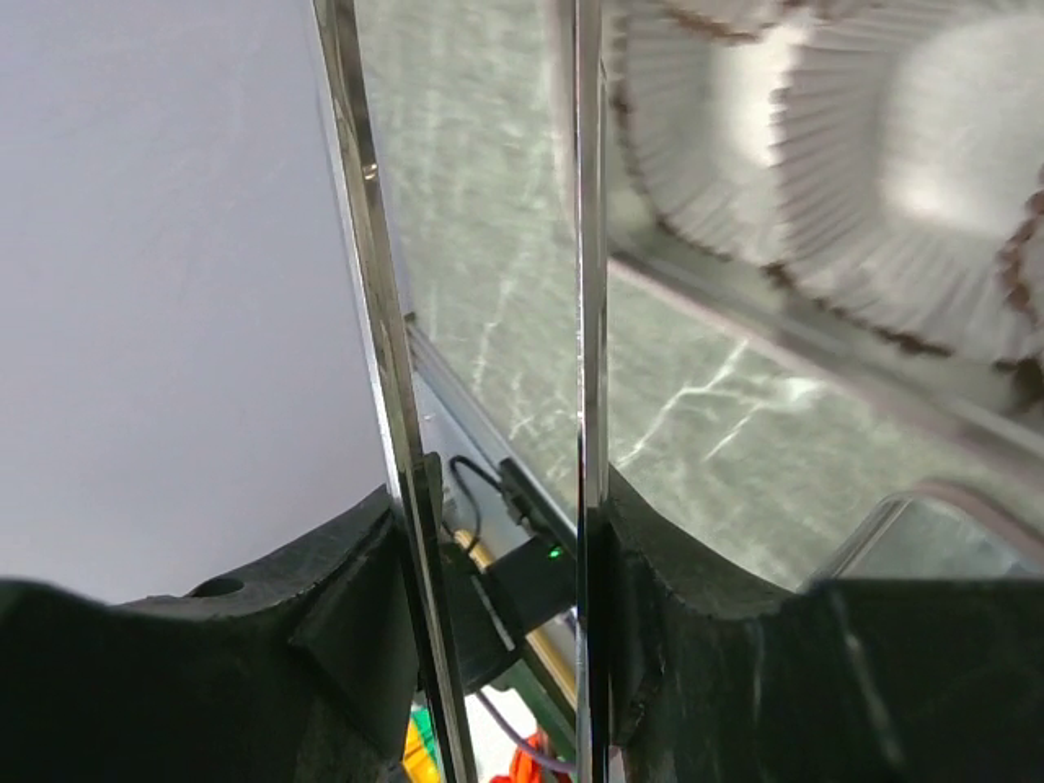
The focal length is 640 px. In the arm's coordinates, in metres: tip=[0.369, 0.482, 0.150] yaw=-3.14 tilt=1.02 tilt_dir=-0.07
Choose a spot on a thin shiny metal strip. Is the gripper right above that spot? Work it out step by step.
Thin shiny metal strip: at (421, 526)
Going straight down, the gripper lands at: (855, 298)
Gap right in the image ≈ 0.017 m (measured in the arm's xy plane; from this camera angle, the point appears left of the landing spot)
Gap up in the image ≈ 0.022 m (measured in the arm's xy plane; from this camera angle, the point appears below the landing spot)
Image right, in the arm's axes = (cos(yaw), sin(yaw)) = (cos(-3.14), sin(-3.14)) = (-1.000, -0.002)
Image up, in the arm's axes = (-sin(yaw), cos(yaw)) = (0.002, -1.000)
Move = gap right * image right + gap up * image up = 0.017 * (-1.000, -0.002) + 0.022 * (0.002, -1.000) = (-0.017, -0.022) m
New position = tip + move = (0.369, 0.482) + (-0.017, -0.022) = (0.352, 0.460) m
Distance to move = sqrt((-0.017)^2 + (-0.022)^2) = 0.028 m
Lined up (within 0.02 m)? 0.028 >= 0.02, so no
